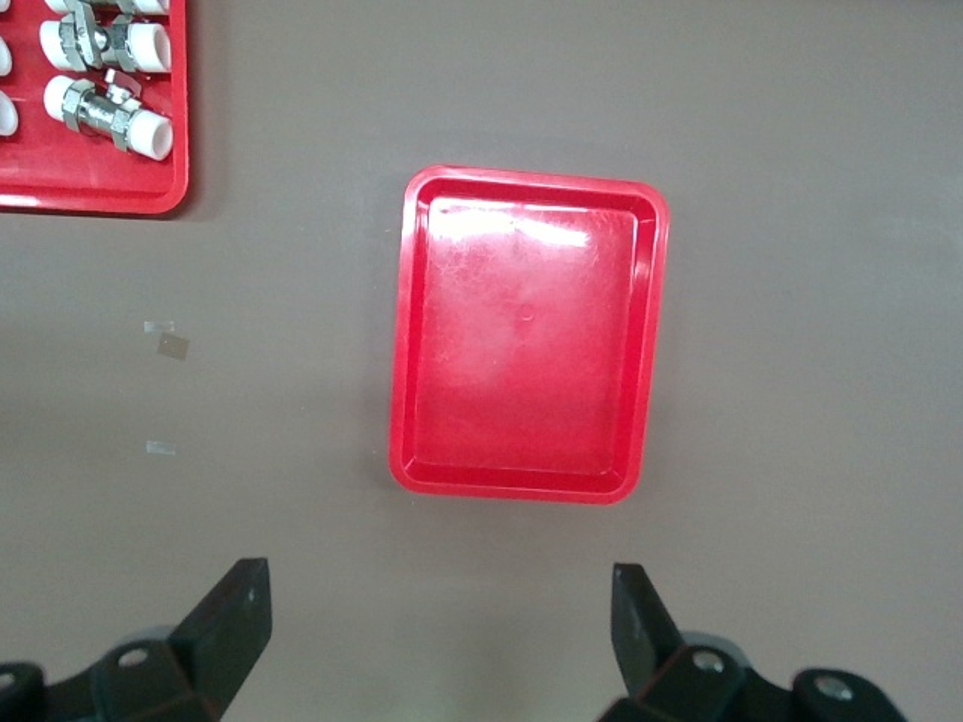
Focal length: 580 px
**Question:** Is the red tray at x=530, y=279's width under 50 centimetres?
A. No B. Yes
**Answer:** B.

